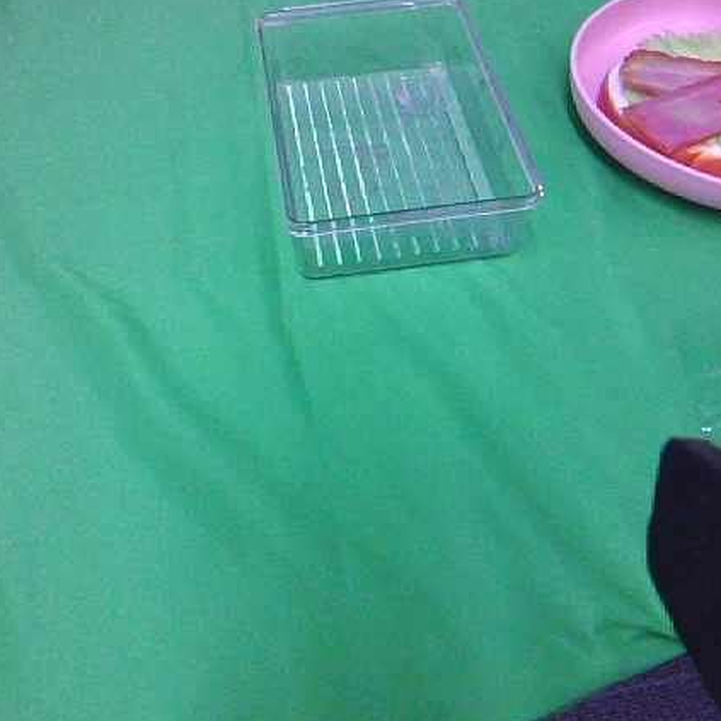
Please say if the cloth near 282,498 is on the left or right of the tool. left
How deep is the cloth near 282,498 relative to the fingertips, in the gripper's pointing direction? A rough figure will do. about 217 millimeters
